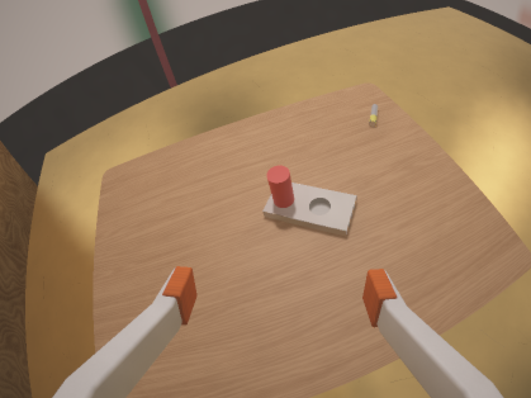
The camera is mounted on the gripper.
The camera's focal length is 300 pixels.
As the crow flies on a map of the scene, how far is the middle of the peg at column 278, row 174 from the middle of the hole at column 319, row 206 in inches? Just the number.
1.7
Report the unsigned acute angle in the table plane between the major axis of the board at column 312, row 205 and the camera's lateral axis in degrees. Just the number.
23
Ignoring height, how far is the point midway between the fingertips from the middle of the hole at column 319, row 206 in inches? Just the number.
5.5
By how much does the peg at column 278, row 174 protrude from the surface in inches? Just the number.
1.7
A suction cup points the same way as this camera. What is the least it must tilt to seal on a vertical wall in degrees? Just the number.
51
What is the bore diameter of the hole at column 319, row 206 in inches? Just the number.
1.0
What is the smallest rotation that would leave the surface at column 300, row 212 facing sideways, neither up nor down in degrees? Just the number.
89
